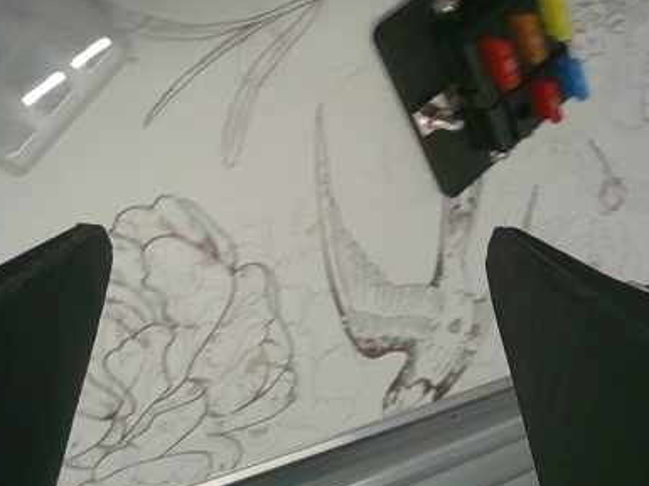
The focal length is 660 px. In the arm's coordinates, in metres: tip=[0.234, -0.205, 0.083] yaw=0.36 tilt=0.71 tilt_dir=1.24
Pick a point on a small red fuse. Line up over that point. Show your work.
Small red fuse: at (498, 54)
Spot straight below the gripper: (166, 140)
Gap right in the picture ≈ 0.113 m
Gap up in the picture ≈ 0.023 m
Picture right, in the arm's axes = (cos(yaw), sin(yaw)) = (cos(0.36), sin(0.36)) = (0.936, 0.352)
Picture up, in the arm's axes = (-sin(yaw), cos(yaw)) = (-0.352, 0.936)
Move = gap right * picture right + gap up * picture up = 0.113 * (0.936, 0.352) + 0.023 * (-0.352, 0.936) = (0.098, 0.061) m
New position = tip + move = (0.234, -0.205) + (0.098, 0.061) = (0.332, -0.144) m
Length of the move = sqrt(0.098^2 + 0.061^2) = 0.115 m
Lined up before moving (within 0.02 m)? 0.115 >= 0.02, so no
